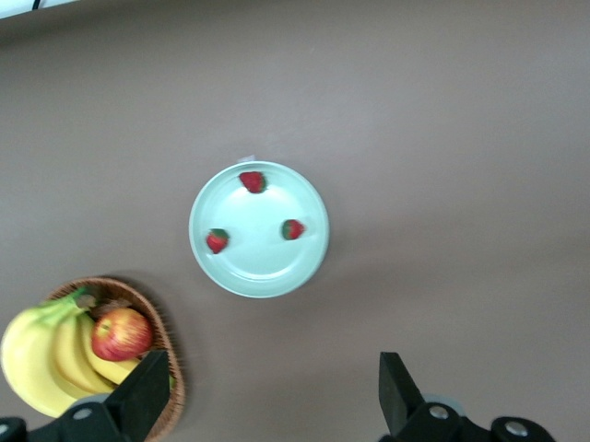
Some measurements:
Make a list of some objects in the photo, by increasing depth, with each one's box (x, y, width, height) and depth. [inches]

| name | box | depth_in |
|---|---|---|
| yellow banana | [0, 290, 90, 127] | 17.4 |
| yellow banana | [53, 315, 60, 79] | 18.9 |
| red apple | [91, 308, 62, 53] | 19.2 |
| red strawberry | [239, 171, 27, 22] | 19.7 |
| yellow banana | [77, 314, 63, 71] | 20.0 |
| red strawberry | [206, 228, 24, 26] | 20.1 |
| red strawberry | [281, 219, 24, 21] | 20.2 |
| brown wicker basket | [47, 277, 138, 165] | 20.9 |
| light blue plate | [189, 161, 140, 137] | 21.1 |

